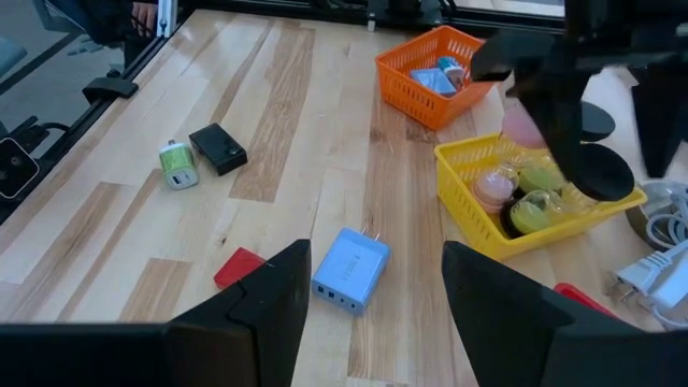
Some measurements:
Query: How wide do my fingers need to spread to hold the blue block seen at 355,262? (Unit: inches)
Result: 1.8 in
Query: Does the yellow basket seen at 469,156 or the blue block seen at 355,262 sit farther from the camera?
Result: the yellow basket
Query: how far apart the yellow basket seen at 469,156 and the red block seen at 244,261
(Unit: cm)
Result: 23.1 cm
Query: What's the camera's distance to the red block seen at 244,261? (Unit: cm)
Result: 28.1 cm
